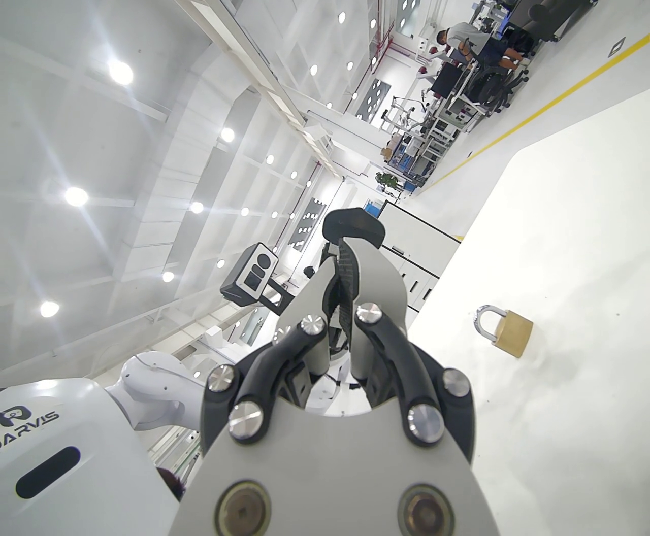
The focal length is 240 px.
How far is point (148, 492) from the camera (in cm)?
29.7
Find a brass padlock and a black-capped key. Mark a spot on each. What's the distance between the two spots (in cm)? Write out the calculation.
Brass padlock: pixel (511, 334), depth ≈ 25.9 cm
Black-capped key: pixel (355, 225), depth ≈ 23.6 cm
Difference across the image ≈ 21.2 cm
Depth difference = 25.9 - 23.6 = 2.3 cm
Total distance = √(difference across the image² + depth difference²) = √(21.2² + 2.3²) = 21.3 cm
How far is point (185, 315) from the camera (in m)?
5.16
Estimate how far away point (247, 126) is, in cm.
427.2
